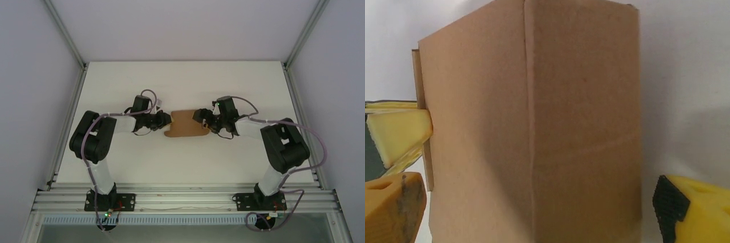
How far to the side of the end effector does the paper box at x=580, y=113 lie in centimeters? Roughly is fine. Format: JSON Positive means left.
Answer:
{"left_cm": -1}
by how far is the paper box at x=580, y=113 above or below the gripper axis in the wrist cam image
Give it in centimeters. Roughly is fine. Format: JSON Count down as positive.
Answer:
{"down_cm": -3}
